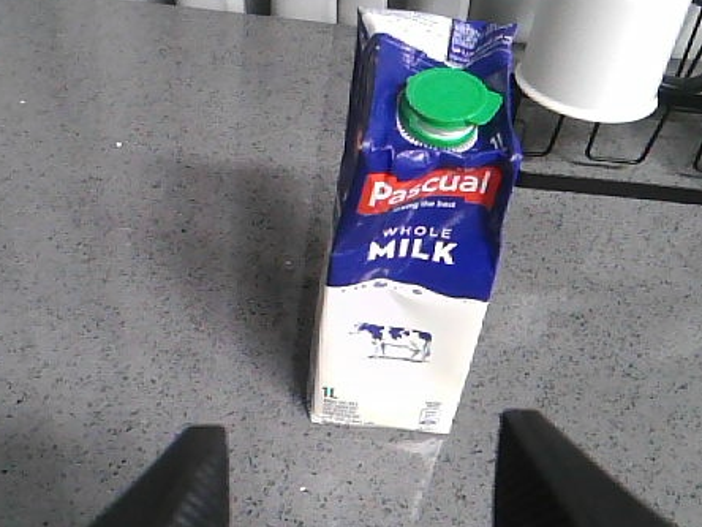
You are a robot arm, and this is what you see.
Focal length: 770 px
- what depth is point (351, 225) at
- 0.300 m
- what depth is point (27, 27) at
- 0.641 m
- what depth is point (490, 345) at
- 0.452 m
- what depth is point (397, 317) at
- 0.344 m
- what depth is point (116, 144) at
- 0.548 m
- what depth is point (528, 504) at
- 0.098 m
